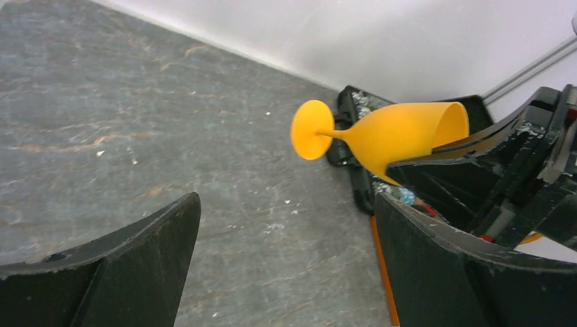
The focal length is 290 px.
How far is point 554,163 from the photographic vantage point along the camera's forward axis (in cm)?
13.9

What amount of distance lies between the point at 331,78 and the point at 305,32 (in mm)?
161

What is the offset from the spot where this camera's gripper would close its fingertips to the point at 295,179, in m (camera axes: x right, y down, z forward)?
(0.007, 0.012, 0.441)

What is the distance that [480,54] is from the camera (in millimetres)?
767

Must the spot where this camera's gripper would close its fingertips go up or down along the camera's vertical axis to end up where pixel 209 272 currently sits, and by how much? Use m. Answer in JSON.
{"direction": "down", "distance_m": 0.140}

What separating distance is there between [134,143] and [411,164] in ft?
1.37

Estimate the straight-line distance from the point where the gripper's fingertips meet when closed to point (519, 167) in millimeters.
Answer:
130

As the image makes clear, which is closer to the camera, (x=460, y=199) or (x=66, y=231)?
(x=460, y=199)

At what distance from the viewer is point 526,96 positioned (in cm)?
81.6

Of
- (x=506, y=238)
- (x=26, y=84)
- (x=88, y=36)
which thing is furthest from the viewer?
(x=88, y=36)

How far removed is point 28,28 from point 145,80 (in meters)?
0.18

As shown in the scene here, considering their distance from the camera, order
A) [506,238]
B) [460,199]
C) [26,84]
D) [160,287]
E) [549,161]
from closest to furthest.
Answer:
1. [160,287]
2. [549,161]
3. [506,238]
4. [460,199]
5. [26,84]

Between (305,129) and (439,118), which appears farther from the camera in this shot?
(305,129)

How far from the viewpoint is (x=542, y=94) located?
167 mm

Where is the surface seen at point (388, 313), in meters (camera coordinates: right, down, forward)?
(0.178, 0.280, 0.547)

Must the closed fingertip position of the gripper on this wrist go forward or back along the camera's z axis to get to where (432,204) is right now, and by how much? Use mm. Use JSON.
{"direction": "forward", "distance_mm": 82}

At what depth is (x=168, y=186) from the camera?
460 millimetres

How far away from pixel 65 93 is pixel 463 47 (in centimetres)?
86.1

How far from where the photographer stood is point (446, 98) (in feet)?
2.99

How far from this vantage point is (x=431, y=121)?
0.756ft

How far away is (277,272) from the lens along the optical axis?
481 mm

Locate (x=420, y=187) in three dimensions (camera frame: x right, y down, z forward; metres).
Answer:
(0.103, 0.019, 0.237)

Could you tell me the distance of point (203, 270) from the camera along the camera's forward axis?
427mm

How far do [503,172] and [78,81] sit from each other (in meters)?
0.57

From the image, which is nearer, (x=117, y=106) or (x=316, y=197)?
(x=117, y=106)

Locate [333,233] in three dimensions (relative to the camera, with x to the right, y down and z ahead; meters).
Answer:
(0.079, 0.134, 0.573)
